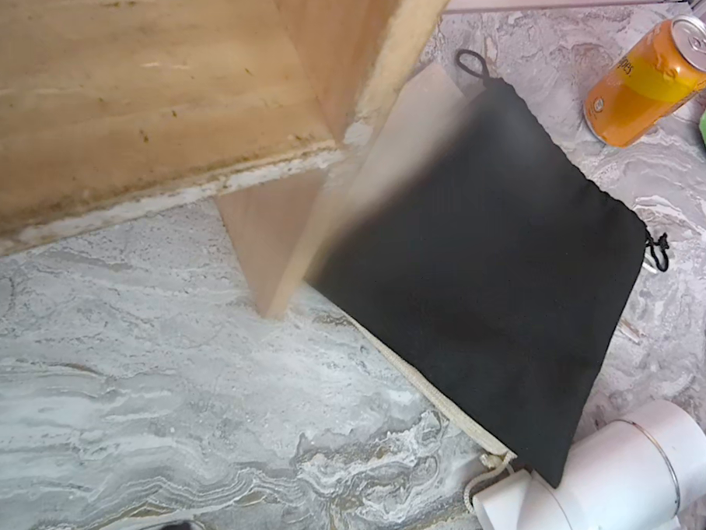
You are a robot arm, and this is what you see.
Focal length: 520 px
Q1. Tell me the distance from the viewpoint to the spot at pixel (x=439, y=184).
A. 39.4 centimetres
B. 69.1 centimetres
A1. A.

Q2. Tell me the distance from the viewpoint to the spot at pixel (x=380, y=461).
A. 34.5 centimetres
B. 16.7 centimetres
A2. A.

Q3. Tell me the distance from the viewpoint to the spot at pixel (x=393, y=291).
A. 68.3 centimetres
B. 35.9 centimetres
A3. B.

